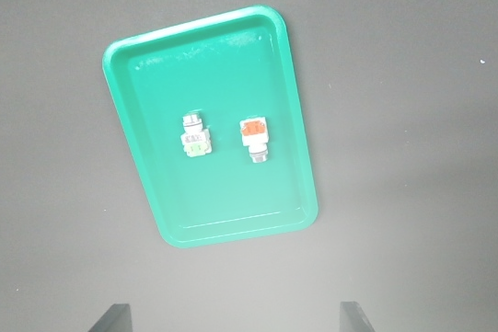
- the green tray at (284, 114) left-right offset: right by 5 cm
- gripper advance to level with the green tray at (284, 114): 38 cm
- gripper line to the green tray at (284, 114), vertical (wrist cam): up by 14 cm
